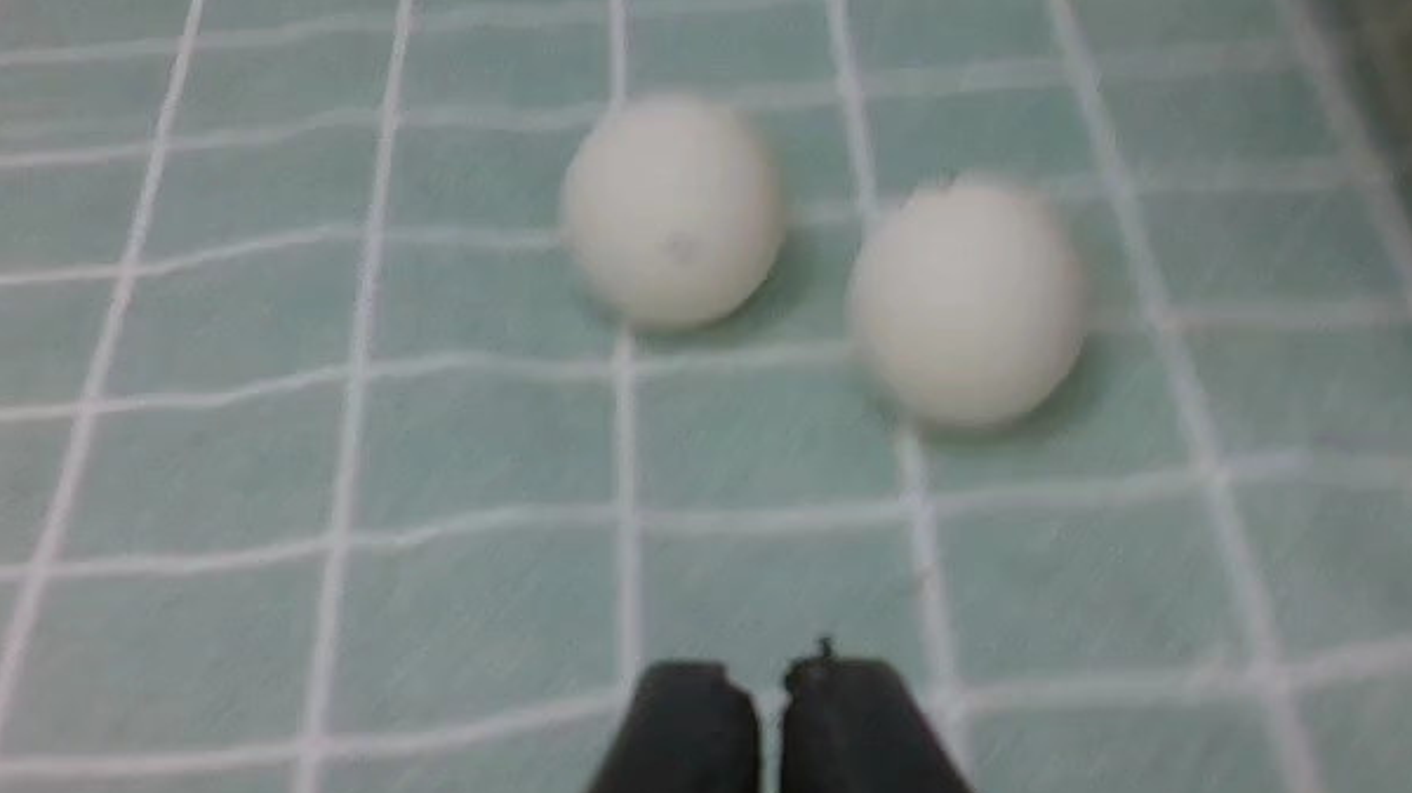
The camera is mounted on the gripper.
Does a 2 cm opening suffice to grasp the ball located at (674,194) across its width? nope
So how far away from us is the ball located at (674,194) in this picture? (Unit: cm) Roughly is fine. 36 cm
